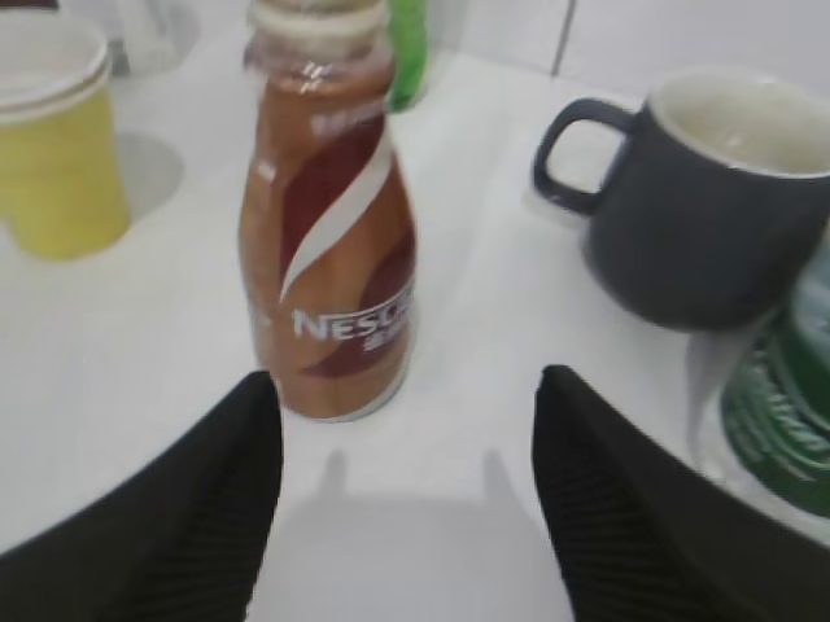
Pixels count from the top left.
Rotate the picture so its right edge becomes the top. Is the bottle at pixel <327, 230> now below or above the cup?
below
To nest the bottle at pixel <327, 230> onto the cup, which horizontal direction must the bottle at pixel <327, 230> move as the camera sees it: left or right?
right
